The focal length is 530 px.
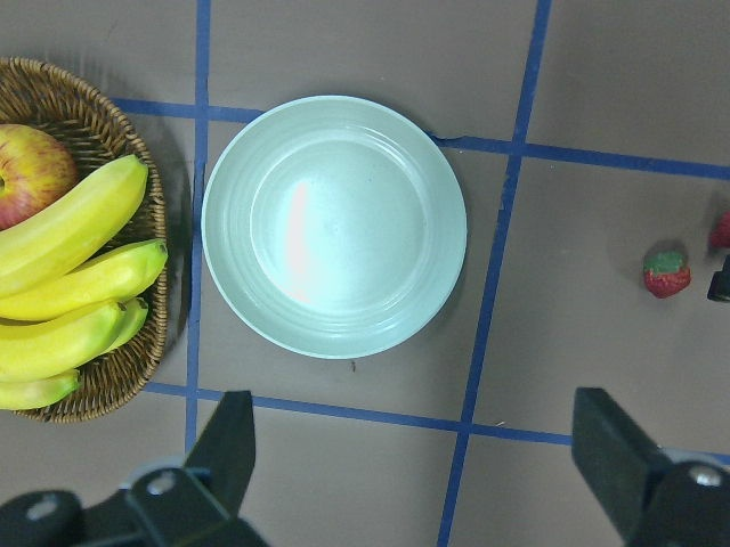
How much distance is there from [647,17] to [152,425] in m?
0.512

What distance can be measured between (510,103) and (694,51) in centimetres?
13.0

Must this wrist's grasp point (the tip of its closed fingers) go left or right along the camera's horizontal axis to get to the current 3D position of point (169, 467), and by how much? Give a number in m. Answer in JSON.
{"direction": "left", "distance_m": 0.052}

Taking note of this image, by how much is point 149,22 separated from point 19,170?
14.0 centimetres

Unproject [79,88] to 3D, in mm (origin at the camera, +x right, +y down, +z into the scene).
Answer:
(-203, -127, 367)

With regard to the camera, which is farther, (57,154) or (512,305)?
(512,305)

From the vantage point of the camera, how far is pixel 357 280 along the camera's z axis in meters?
0.424

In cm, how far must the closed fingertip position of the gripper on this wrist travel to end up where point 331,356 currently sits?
26.9

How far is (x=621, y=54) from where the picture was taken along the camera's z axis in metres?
0.376

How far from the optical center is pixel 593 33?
374mm

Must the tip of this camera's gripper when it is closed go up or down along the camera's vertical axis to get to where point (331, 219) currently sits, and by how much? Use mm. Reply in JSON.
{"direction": "up", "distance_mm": 79}

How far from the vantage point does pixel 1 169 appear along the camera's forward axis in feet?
1.139

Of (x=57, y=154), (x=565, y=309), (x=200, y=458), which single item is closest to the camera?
(x=200, y=458)

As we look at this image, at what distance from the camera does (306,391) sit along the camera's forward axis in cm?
46.2

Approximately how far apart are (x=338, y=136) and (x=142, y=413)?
0.301 metres

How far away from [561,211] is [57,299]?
0.375 m

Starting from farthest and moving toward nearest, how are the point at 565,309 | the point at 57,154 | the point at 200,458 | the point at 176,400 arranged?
the point at 176,400 > the point at 565,309 > the point at 57,154 > the point at 200,458

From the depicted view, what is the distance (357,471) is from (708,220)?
0.355 metres

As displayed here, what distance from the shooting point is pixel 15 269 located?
1.135 ft

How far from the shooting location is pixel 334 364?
0.453 meters

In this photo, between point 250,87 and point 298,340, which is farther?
point 298,340

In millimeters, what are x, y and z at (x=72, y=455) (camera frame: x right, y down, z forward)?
(-279, 170, 492)

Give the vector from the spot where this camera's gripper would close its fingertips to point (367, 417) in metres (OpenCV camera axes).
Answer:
(-0.017, 0.089, 0.306)

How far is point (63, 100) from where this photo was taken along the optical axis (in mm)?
386

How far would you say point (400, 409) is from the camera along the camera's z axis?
46.2 cm

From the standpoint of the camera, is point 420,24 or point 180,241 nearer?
point 420,24

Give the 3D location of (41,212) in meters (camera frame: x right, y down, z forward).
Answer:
(-0.220, -0.039, 0.353)
